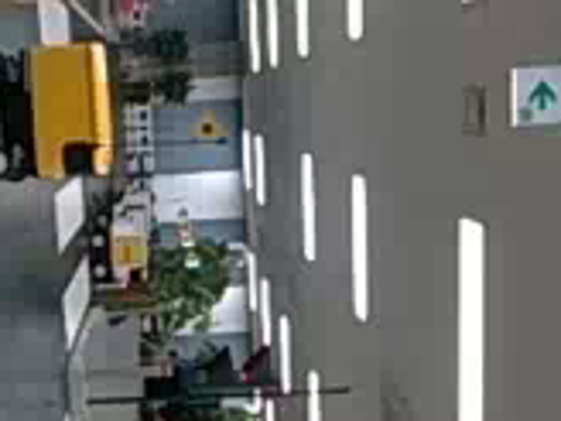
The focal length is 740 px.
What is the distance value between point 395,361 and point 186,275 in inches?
158.48

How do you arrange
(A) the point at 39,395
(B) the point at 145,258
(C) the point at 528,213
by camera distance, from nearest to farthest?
1. (C) the point at 528,213
2. (A) the point at 39,395
3. (B) the point at 145,258

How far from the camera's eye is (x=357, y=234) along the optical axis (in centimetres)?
669.9

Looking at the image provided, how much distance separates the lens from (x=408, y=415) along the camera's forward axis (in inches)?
227.31

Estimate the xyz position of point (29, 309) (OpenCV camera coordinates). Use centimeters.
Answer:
(-181.8, 72.1, 514.3)

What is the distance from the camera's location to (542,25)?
11.260 feet

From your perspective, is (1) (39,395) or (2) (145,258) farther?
(2) (145,258)

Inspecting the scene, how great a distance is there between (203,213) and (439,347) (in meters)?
6.097

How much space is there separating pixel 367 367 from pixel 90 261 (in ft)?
12.628

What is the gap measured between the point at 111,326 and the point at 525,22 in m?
6.957

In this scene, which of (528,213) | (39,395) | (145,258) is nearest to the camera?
(528,213)

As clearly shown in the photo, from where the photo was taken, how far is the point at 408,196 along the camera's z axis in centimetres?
542.3

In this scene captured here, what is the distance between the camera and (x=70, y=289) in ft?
23.618

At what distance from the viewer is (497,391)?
4218mm

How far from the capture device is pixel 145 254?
9.094m

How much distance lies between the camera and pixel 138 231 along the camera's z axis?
9.091m

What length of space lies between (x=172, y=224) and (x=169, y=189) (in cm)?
49.8

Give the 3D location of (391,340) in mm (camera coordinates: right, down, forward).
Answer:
(845, 1032, 6106)

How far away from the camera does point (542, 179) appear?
3535mm

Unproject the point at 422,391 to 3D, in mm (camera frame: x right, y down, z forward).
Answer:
(965, 1278, 5450)

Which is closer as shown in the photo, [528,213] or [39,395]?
[528,213]

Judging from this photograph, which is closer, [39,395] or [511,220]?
[511,220]

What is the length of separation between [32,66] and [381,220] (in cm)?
323.0
